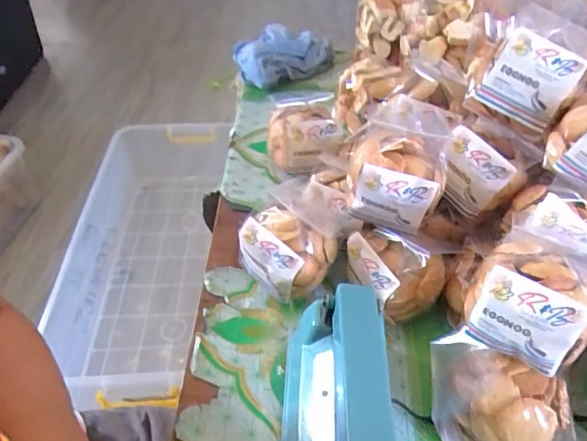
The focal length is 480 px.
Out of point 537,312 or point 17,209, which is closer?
point 537,312

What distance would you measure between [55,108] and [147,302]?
1072mm

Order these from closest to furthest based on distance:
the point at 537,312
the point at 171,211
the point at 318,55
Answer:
the point at 537,312
the point at 318,55
the point at 171,211

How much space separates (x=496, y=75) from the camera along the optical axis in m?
0.437

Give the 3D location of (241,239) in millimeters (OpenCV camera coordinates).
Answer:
(-52, 19, 481)

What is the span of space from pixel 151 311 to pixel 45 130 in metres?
1.013

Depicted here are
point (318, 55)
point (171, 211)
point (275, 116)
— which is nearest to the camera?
point (275, 116)

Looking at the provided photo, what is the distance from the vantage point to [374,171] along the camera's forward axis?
1.421 feet

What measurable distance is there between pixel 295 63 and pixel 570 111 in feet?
1.646

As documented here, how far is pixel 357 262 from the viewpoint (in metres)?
0.474

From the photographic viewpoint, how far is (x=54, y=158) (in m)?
1.771

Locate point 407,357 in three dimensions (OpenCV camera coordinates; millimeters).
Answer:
(112, 135, 475)

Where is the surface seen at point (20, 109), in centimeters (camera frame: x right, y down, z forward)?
(-105.2, -43.0, 189.5)

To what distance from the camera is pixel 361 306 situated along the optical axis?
377 mm

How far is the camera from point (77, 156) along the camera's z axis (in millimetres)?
1758

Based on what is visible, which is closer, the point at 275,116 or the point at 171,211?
the point at 275,116

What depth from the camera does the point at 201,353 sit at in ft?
1.500

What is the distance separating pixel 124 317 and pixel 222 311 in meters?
0.803

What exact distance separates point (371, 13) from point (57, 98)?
162.0 centimetres

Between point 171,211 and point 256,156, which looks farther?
point 171,211

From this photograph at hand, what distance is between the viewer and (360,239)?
1.550 ft

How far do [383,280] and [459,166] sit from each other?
13.7 cm

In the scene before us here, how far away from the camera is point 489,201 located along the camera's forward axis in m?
0.470
